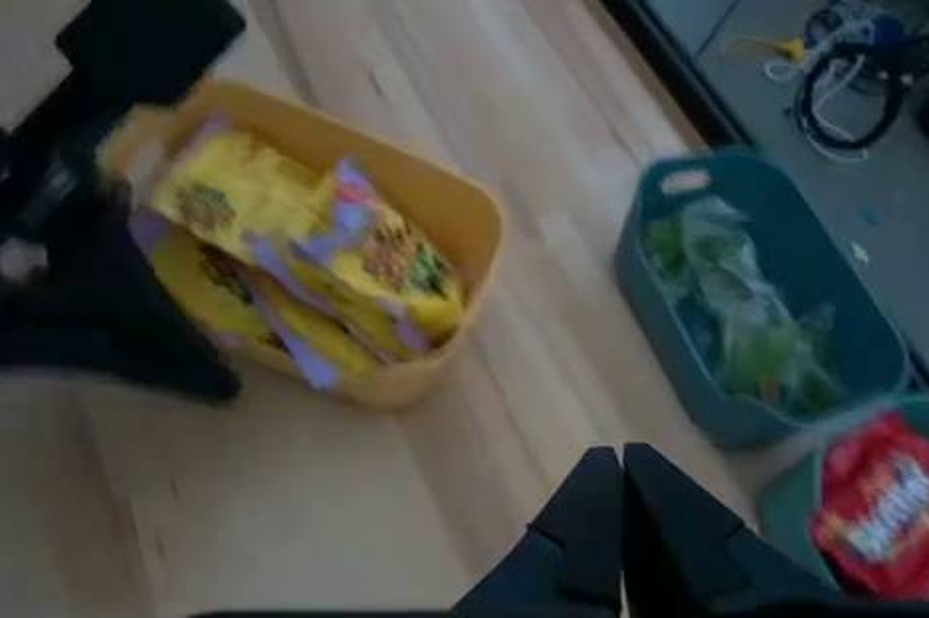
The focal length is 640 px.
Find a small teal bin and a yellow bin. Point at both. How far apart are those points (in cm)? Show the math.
Small teal bin: pixel (805, 266), depth ≈ 34.3 cm
Yellow bin: pixel (440, 199), depth ≈ 29.1 cm
Difference across the image ≈ 18.8 cm
Depth difference = 34.3 − 29.1 = 5.2 cm
Distance = √(difference across the image² + depth difference²) = √(18.8² + 5.2²) = 19.5 cm
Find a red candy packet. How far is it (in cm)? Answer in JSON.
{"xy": [912, 523], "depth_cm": 27.3}
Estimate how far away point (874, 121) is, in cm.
198.2
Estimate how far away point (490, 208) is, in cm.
28.4
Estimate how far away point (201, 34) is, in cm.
16.9
